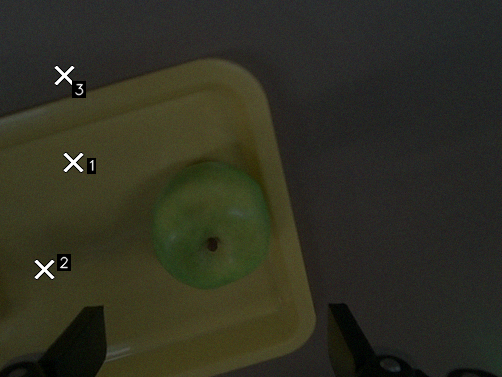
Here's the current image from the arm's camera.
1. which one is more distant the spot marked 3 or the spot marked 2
spot marked 2
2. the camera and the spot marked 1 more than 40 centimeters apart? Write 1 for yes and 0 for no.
0
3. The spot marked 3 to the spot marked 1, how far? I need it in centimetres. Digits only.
6.0
